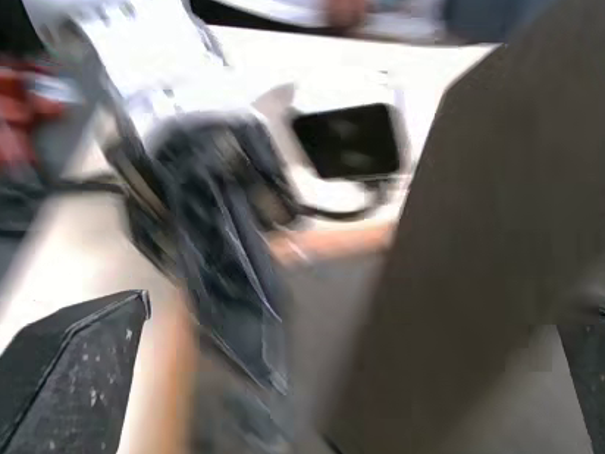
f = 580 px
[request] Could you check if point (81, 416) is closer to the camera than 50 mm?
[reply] No
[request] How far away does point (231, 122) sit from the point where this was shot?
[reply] Looks like 21.8 cm.
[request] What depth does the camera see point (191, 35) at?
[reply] Around 25.0 cm.
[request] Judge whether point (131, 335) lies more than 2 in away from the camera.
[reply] Yes
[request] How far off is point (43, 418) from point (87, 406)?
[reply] roughly 1.2 cm
